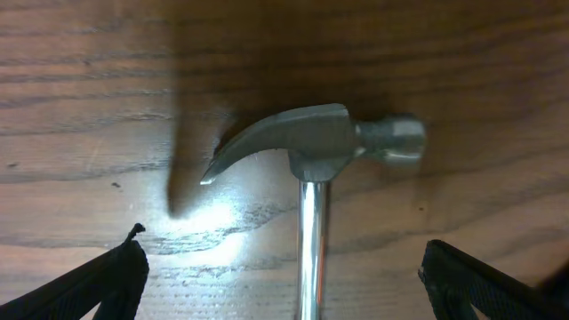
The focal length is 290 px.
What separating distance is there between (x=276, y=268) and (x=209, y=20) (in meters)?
0.10

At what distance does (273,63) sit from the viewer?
0.09 metres

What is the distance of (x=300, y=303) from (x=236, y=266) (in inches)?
1.29

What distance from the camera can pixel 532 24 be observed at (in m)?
0.09

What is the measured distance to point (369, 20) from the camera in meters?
0.09

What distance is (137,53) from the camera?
8.9 cm

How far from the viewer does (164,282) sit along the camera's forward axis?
0.406 ft

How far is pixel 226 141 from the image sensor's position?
0.327 ft

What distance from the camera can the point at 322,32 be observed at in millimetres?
87

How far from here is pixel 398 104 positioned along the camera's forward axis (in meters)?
0.09

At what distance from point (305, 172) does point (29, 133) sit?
0.10 metres

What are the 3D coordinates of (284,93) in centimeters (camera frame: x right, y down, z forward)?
(0.1, -2.1, 9.3)

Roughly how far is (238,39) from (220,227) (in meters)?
0.07

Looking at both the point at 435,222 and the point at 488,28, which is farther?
the point at 435,222

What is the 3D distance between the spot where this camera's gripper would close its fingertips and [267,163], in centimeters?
3.5

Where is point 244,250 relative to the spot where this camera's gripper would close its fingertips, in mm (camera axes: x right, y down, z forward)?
(-15, 2, 22)

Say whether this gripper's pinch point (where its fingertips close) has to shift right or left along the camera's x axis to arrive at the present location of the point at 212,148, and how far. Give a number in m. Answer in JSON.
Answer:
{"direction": "left", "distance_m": 0.024}

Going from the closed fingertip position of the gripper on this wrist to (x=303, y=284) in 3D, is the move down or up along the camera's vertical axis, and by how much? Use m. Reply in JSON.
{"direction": "down", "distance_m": 0.017}

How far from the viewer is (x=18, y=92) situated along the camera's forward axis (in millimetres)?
94

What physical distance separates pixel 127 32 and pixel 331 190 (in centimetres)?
8.4

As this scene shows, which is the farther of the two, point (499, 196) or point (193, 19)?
point (499, 196)

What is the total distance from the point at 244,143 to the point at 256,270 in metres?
0.06

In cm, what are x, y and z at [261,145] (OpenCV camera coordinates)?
(-0.6, -0.4, 8.9)

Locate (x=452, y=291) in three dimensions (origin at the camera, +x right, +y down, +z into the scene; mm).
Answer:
(47, 37, 79)
